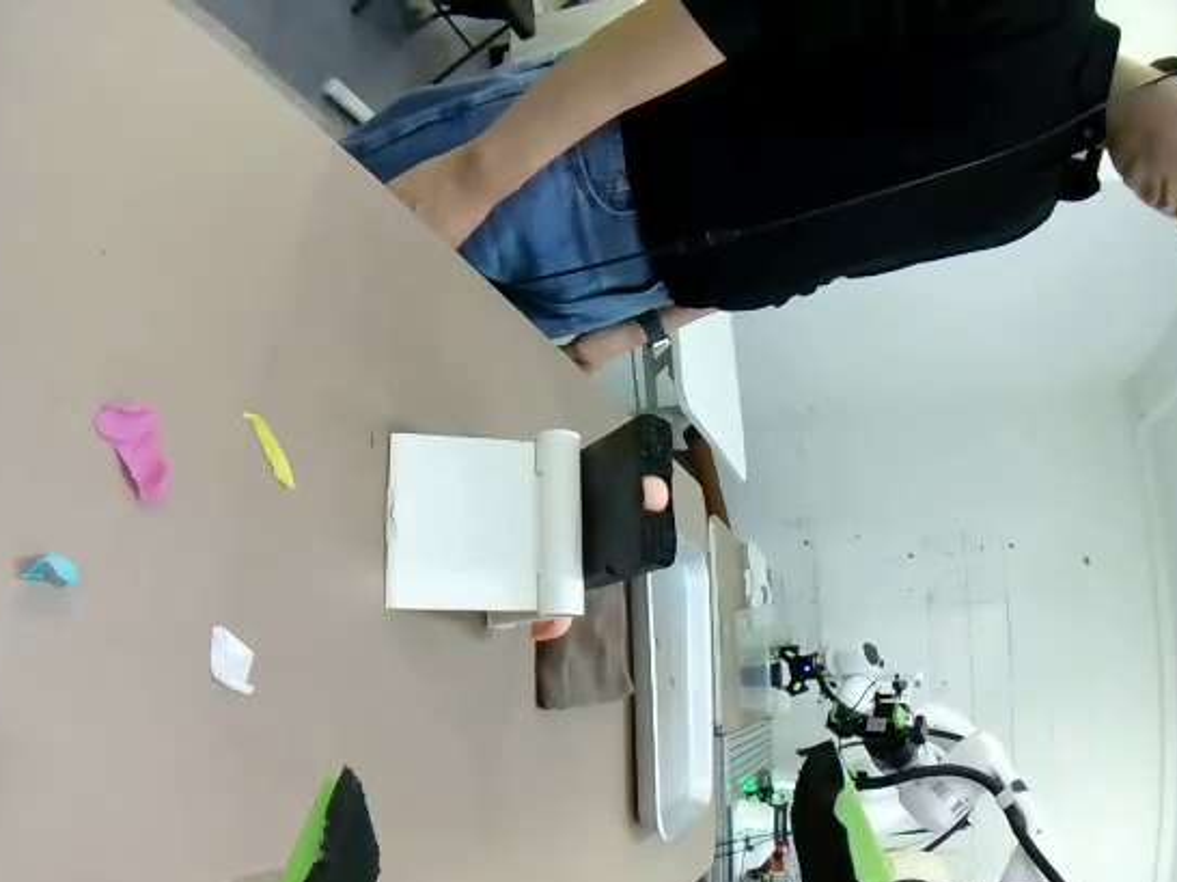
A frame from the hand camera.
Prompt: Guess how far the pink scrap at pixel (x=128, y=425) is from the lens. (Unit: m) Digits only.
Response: 0.277

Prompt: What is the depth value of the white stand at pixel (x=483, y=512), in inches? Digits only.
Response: 17.5

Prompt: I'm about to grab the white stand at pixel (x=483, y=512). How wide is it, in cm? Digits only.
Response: 11.0

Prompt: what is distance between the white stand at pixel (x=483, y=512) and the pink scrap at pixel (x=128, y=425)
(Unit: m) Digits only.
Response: 0.214

